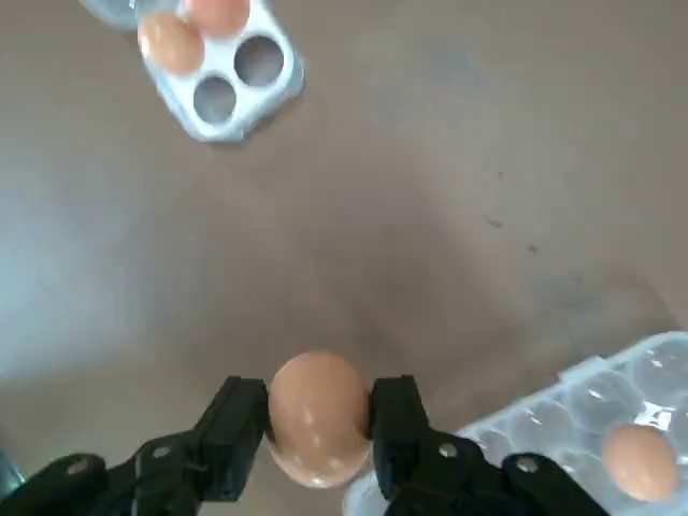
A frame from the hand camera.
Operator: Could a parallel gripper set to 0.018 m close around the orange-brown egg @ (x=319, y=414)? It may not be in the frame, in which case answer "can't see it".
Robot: No.
